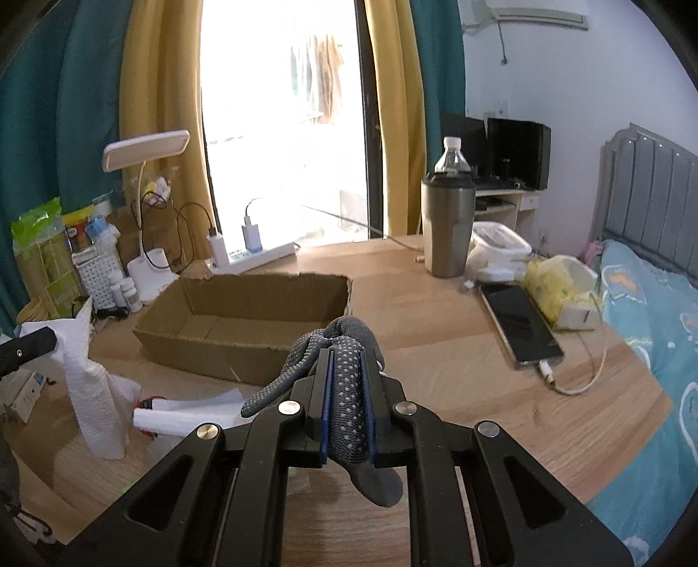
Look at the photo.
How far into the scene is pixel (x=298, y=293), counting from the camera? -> 337 mm
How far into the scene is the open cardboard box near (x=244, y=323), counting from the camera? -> 357 mm
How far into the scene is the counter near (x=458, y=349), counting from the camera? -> 286 mm
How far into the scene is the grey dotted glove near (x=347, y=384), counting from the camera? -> 99 mm
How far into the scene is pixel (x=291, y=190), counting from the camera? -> 1895 mm
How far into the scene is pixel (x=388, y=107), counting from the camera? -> 857 mm
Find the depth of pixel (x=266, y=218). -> 2089 mm
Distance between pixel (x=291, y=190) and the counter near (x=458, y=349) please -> 1865 mm
